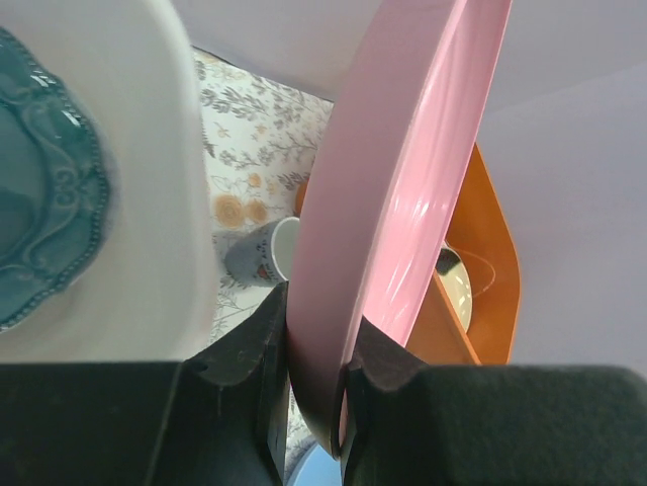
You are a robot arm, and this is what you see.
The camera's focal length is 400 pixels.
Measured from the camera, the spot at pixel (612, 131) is 0.649 m away.
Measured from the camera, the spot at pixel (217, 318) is 0.413 m away.
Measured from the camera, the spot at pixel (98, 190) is 0.279 m away.
